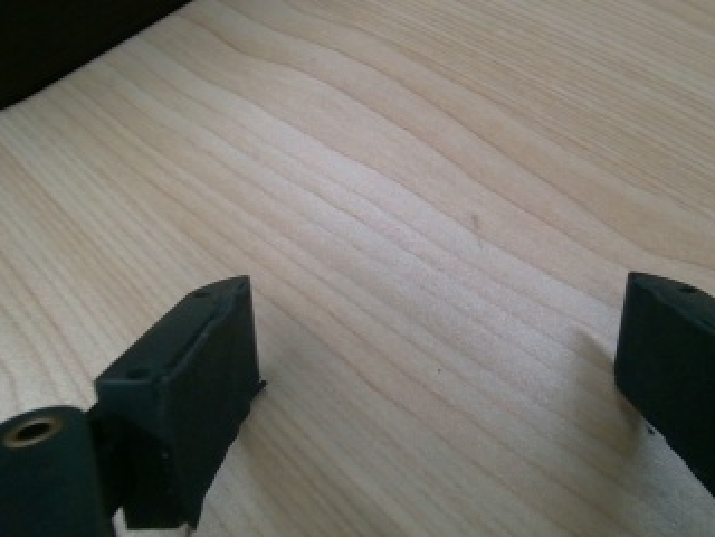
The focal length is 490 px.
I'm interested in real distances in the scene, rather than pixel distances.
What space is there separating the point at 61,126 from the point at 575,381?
0.152 metres

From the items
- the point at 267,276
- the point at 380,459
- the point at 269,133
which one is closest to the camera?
the point at 380,459

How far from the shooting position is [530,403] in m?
0.098

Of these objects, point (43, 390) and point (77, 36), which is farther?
point (77, 36)

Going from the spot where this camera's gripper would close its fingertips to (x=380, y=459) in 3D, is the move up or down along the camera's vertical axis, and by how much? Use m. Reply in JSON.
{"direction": "down", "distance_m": 0.031}

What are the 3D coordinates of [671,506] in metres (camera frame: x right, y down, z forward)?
(0.059, 0.045, 0.086)

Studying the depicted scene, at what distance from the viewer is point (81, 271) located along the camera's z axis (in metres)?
0.121

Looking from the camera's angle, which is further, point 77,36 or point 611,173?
point 77,36

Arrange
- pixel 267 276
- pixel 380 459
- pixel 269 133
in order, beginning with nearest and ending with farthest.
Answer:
pixel 380 459, pixel 267 276, pixel 269 133

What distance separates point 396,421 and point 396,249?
41mm

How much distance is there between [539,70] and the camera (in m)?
0.146

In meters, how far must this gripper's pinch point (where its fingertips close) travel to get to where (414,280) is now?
0.006

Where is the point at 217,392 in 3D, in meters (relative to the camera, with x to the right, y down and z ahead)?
(-0.020, 0.018, 0.073)

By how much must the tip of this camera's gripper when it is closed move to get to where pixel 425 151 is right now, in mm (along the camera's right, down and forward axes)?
(1, -39, 21)

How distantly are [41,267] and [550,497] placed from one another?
12.5 cm

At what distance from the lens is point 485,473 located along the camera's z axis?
0.092 meters

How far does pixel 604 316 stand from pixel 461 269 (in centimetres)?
3.4

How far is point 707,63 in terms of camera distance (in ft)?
0.470

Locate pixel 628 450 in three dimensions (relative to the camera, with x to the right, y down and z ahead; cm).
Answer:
(5.4, 3.6, 9.2)

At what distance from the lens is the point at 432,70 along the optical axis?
148mm

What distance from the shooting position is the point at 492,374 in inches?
3.98

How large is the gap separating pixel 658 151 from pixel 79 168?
158 mm

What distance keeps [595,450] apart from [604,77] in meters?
0.111

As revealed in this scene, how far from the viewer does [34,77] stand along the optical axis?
150mm

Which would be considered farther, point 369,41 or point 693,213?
point 369,41

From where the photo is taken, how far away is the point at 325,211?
0.125 metres

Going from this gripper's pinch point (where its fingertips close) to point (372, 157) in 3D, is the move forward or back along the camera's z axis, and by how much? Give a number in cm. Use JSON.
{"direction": "forward", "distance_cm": 2.1}
